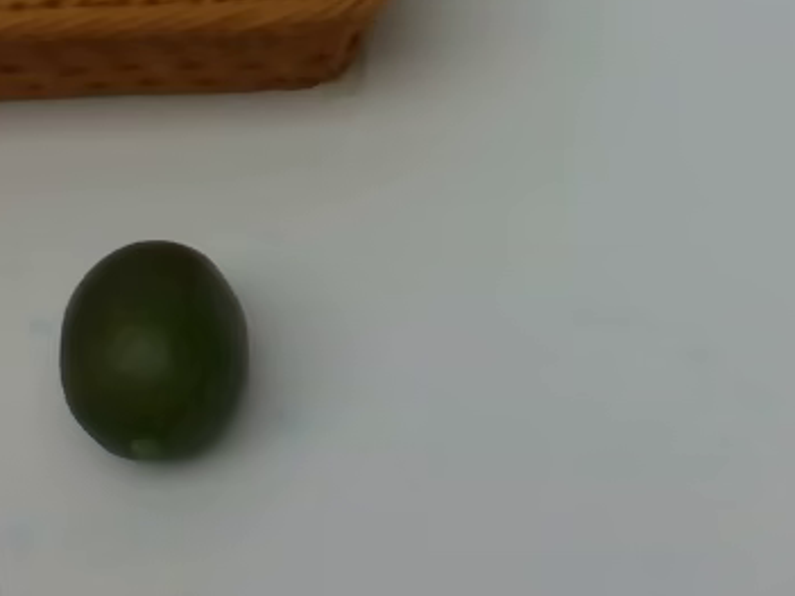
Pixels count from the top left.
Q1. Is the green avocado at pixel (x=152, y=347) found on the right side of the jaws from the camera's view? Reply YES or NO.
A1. NO

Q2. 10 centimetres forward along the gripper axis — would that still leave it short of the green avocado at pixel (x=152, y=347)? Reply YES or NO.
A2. YES

